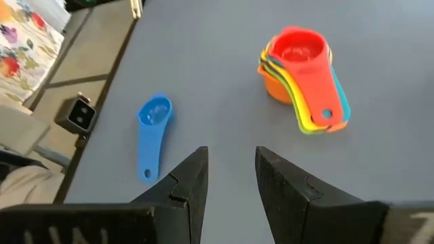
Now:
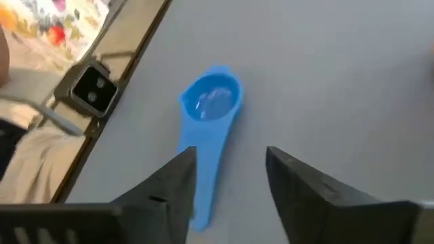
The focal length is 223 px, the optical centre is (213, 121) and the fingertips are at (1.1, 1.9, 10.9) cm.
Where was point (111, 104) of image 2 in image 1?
[92, 123]
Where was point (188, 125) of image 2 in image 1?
[143, 129]
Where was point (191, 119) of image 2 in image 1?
[145, 125]
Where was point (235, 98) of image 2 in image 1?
[168, 110]
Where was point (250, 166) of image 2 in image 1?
[179, 148]
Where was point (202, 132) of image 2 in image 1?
[151, 131]
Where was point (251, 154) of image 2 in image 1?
[180, 141]
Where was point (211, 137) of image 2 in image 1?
[156, 133]
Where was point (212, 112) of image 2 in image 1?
[156, 120]
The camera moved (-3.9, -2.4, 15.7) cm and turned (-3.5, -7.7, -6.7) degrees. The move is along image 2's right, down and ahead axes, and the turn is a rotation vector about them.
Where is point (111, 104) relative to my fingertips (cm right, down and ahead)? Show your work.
Same point in image 1: (92, 123)
Lens distortion: small, but the point shifts too little to triangulate reliably
Estimated depth ≈ 27.2 cm
Right of the camera = (x − centre x) × depth / focal length = (111 − 213) × 27.2 / 223 = -12.4 cm
Down from the camera = (y − centre y) × depth / focal length = (104 − 121) × 27.2 / 223 = -2.1 cm
Offset = (right, down, depth) − fingertips = (-12.4, -2.1, 27.2) − (1.1, 1.9, 10.9) = (-13.5, -4.0, 16.3) cm
Between the fingers? no
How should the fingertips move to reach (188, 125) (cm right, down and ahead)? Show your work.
Same point in image 1: (143, 129)
Lens distortion: small, but the point shifts too little to triangulate reliably
Estimated depth ≈ 19.7 cm
Right of the camera = (x − centre x) × depth / focal length = (188 − 213) × 19.7 / 223 = -2.2 cm
Down from the camera = (y − centre y) × depth / focal length = (125 − 121) × 19.7 / 223 = 0.4 cm
Offset = (right, down, depth) − fingertips = (-2.2, 0.4, 19.7) − (1.1, 1.9, 10.9) = (-3.3, -1.5, 8.8) cm
Between the fingers? no
